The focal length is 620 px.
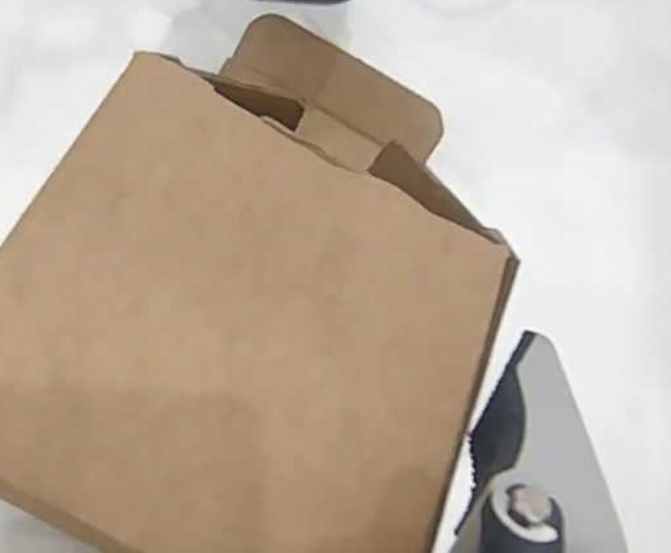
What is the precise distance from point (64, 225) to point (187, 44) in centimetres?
14.7

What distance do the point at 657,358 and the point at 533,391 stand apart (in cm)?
16.0

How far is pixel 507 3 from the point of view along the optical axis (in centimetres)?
29.9

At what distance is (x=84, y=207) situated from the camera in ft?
0.312

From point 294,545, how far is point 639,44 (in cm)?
31.4

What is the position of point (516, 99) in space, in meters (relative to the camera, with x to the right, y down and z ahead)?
(0.072, -0.072, 0.274)

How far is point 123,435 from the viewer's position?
0.268 ft

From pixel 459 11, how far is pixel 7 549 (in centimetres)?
26.7

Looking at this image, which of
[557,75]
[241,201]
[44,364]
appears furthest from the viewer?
[557,75]

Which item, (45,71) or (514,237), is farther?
(514,237)

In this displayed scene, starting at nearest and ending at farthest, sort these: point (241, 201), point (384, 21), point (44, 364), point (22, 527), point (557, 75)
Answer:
point (44, 364) → point (241, 201) → point (22, 527) → point (384, 21) → point (557, 75)

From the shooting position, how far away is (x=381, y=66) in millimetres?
252

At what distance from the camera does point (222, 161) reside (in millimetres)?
108

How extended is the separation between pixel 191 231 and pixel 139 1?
0.158 metres

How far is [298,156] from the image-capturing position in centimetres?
11.4

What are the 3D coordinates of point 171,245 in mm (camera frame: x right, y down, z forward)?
(-26, -5, 98)

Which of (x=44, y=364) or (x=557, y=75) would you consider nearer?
(x=44, y=364)

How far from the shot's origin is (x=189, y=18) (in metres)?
0.224

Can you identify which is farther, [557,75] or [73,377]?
[557,75]

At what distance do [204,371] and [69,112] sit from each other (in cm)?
13.7

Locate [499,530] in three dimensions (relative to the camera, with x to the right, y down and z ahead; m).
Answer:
(0.021, 0.033, 0.085)

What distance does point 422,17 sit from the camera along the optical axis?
0.895ft

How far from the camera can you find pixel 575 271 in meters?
0.248
